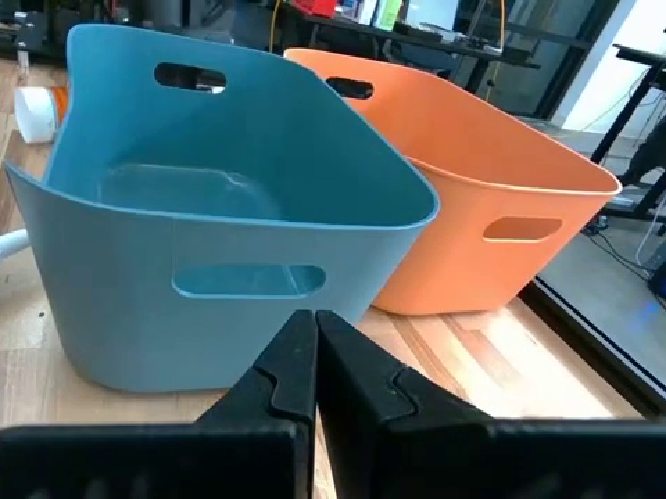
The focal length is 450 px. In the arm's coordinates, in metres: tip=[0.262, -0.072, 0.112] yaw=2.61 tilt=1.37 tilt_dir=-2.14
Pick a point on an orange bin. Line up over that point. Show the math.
Orange bin: pixel (477, 208)
Going straight down, the gripper lands: below the picture
Error right in the picture ≈ 0.110 m
Error up in the picture ≈ 0.149 m
Picture right, in the arm's axes = (cos(yaw), sin(yaw)) = (cos(2.61), sin(2.61)) = (-0.862, 0.507)
Picture up, in the arm's axes = (-sin(yaw), cos(yaw)) = (-0.507, -0.862)
Move = error right · picture right + error up · picture up = 0.110 · (-0.862, 0.507) + 0.149 · (-0.507, -0.862) = (-0.170, -0.073) m
New position = tip + move = (0.262, -0.072) + (-0.170, -0.073) = (0.092, -0.145) m
Length of the move = √((-0.170)² + (-0.073)²) = 0.185 m
Lined up before the move (within 0.02 m)? 0.185 ≥ 0.02, so no
